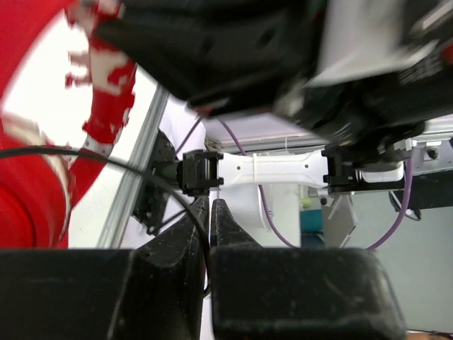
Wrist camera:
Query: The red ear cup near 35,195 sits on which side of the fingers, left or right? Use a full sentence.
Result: Relative to the gripper, the red ear cup near 35,195 is on the left.
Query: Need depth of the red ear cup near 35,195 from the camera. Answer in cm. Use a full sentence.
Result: As far as I can tell, the red ear cup near 35,195 is 11 cm from the camera.
